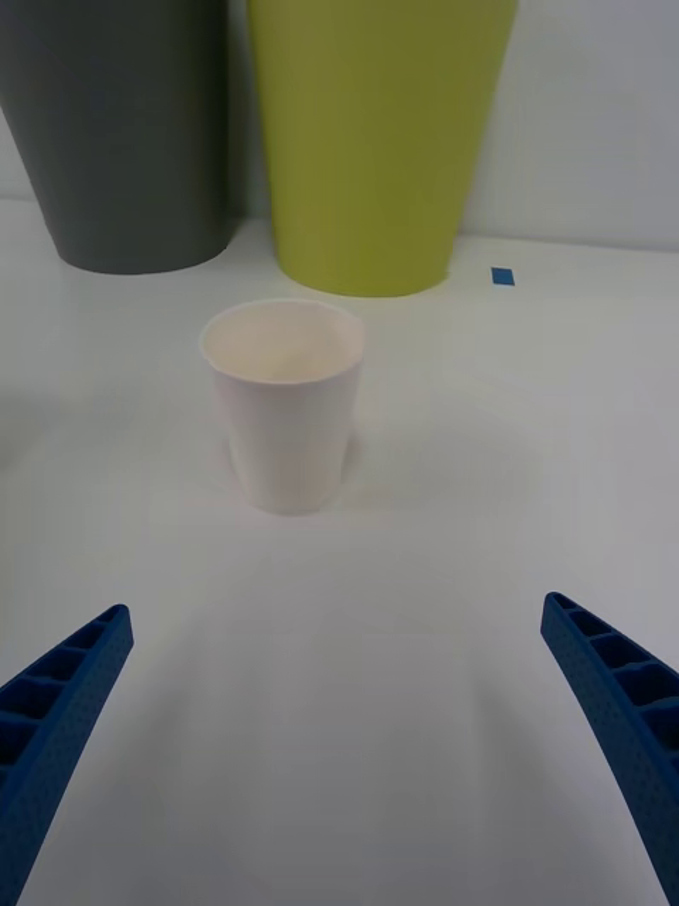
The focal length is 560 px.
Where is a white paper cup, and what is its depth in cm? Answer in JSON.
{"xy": [286, 388], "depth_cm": 20.8}
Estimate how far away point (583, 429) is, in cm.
33.0
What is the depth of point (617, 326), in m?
0.43
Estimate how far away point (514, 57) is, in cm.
47.9
